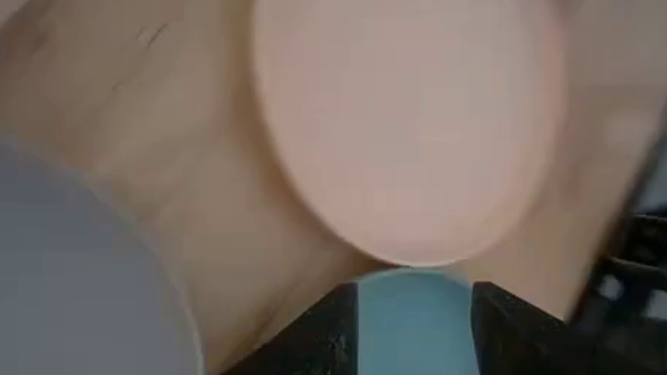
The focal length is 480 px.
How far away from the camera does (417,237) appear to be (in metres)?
0.260

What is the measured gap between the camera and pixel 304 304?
224 mm

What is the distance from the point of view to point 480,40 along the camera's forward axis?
0.281m

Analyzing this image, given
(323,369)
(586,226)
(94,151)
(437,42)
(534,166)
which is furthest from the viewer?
(586,226)

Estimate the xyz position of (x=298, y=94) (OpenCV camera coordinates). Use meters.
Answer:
(-0.015, -0.041, 0.218)

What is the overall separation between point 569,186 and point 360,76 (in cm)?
20.1

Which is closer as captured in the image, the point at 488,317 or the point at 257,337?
the point at 488,317

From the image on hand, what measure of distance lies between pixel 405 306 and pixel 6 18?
204 millimetres

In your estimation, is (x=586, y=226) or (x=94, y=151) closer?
(x=94, y=151)

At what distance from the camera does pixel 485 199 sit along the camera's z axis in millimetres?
289

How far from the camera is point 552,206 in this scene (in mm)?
330

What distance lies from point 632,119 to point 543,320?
0.390 m

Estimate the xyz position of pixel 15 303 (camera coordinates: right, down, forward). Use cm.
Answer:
(-10.4, 3.8, 16.4)

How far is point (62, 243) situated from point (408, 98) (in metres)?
0.168

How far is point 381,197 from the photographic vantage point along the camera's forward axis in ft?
0.804

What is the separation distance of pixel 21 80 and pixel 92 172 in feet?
0.114

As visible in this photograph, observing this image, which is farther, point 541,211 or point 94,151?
point 541,211

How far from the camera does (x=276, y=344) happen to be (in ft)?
0.239

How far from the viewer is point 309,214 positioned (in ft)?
0.734

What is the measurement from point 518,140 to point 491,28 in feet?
0.234

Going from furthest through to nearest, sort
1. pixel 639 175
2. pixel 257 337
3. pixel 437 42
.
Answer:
1. pixel 639 175
2. pixel 437 42
3. pixel 257 337

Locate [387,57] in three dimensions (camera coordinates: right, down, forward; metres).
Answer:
(0.028, -0.065, 0.244)

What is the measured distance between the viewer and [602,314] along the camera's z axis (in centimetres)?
37.6
